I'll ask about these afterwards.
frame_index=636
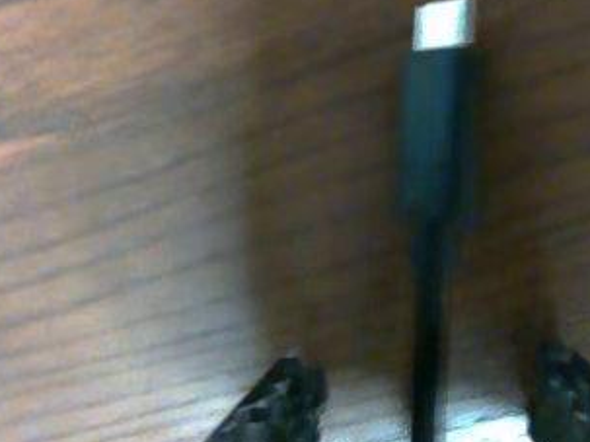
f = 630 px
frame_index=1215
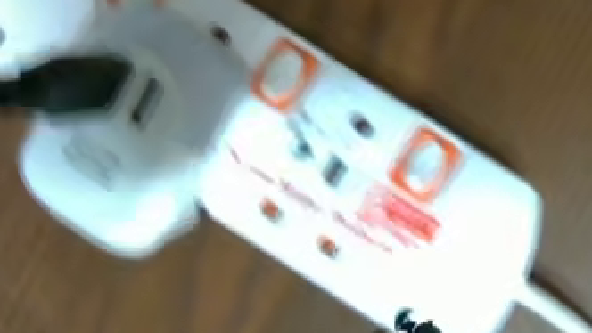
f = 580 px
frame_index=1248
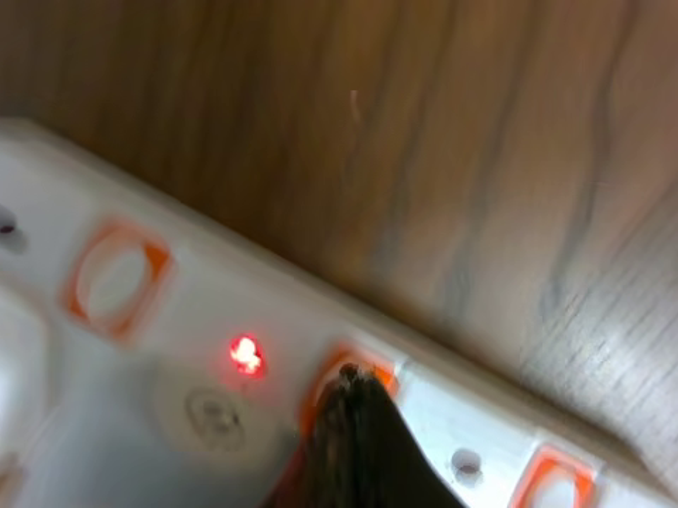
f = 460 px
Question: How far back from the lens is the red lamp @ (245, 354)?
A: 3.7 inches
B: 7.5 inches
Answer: A

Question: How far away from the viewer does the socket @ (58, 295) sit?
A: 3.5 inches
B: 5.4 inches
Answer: A

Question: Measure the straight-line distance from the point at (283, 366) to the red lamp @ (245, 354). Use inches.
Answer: 0.3 inches

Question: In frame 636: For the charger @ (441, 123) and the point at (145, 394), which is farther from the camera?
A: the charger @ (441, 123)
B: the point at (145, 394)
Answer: B

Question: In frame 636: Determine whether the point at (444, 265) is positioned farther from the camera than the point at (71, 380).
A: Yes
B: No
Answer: B

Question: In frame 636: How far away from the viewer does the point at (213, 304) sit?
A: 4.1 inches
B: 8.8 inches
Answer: A

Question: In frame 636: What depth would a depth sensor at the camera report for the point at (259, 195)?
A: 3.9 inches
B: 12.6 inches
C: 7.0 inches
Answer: A

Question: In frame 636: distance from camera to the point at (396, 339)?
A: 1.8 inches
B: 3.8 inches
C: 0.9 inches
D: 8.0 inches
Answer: B

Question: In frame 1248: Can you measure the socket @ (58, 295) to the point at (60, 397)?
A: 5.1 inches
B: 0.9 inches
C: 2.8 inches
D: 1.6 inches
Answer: B

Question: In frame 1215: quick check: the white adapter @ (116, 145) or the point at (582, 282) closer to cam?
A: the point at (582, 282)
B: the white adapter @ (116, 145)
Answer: B

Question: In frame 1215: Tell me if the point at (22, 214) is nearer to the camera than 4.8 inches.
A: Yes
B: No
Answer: B

